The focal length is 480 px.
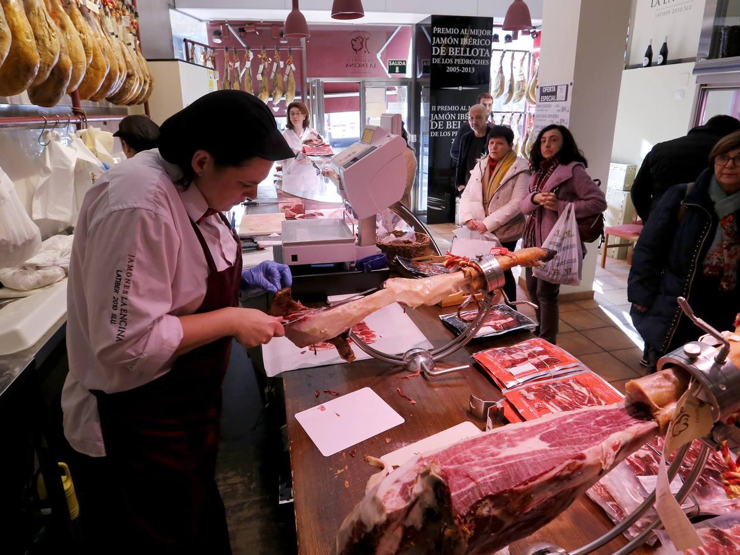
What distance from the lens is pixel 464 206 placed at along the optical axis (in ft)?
13.2

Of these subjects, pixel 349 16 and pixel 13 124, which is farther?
pixel 349 16

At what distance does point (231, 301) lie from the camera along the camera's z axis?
5.03ft

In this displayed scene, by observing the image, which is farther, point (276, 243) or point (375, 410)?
point (276, 243)

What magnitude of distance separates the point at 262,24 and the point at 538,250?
7.83 m

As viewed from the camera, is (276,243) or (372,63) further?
(372,63)

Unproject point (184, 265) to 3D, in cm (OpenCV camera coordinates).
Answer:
(-50, -3, 129)

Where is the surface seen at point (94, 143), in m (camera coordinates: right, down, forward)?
(-1.82, -0.88, 3.17)

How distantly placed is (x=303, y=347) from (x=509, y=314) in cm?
96

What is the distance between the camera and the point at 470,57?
24.5ft

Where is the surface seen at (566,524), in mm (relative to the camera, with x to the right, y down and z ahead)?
(447, 562, 1102)

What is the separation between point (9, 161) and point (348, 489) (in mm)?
2530

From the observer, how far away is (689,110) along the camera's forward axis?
227 inches

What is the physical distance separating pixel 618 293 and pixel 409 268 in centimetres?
359

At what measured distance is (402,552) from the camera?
0.75 m

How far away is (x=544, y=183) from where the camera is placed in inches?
138

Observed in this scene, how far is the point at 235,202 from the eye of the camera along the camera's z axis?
1342 mm

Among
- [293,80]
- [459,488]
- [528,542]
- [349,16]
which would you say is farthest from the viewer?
[293,80]

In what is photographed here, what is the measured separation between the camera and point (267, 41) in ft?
26.3

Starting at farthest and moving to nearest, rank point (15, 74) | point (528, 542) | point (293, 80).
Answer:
point (293, 80) > point (15, 74) > point (528, 542)

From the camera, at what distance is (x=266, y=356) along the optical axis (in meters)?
1.88

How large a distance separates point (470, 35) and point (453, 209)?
2.67 m

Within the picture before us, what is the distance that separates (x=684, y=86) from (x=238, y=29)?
6.52 meters
